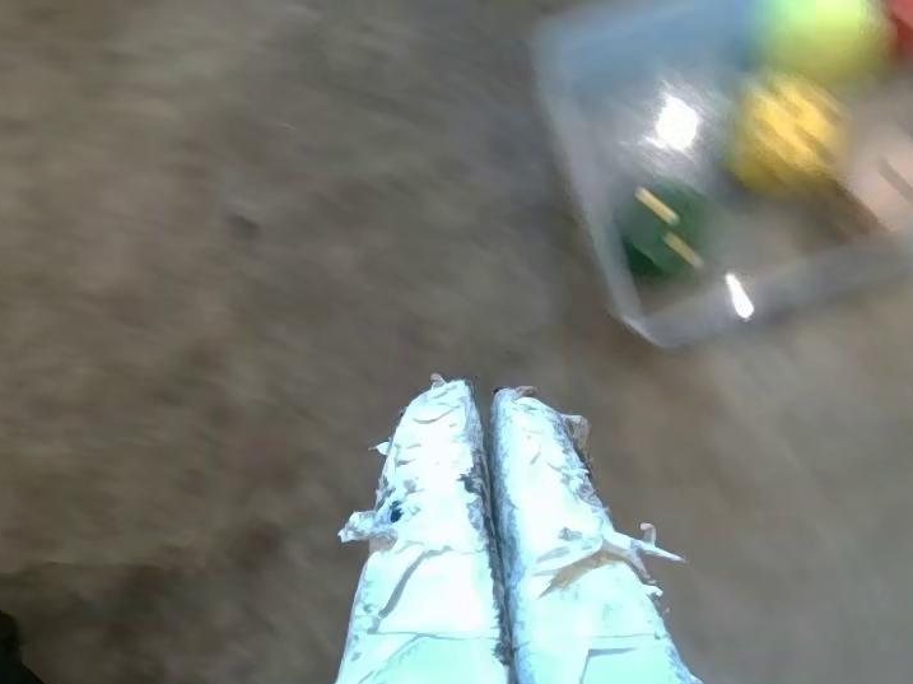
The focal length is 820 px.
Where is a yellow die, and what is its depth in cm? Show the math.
Position in the image: (791, 140)
Edges: (780, 193), (801, 79)
Size in the image = √((801 - 780)² + (193 - 79)²) = 116 px
Physical size ≈ 6.9 cm
Depth = focal length × physical size / size in the image = 820 × 6.9 / 116 = 48.8 cm
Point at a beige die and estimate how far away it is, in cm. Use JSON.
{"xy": [893, 185], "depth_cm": 51.8}
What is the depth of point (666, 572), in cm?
54.7
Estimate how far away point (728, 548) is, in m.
0.547
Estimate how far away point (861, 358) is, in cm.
53.6
